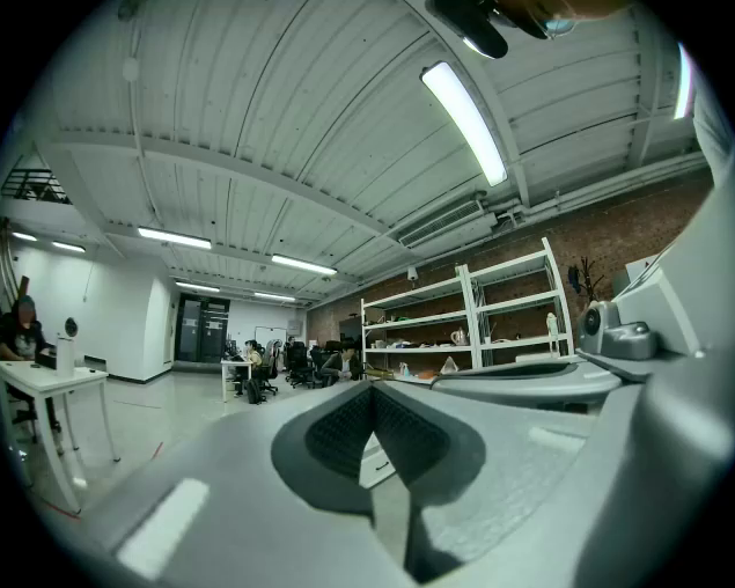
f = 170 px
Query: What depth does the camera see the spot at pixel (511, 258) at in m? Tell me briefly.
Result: Somewhere near 1.99 m.
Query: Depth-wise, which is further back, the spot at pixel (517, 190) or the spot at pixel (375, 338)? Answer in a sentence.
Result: The spot at pixel (375, 338) is the farther one.
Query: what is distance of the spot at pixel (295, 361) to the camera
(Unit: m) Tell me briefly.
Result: 4.38 m, roughly.
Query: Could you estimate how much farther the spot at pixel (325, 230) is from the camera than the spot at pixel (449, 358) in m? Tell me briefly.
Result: Around 0.63 m, I think.
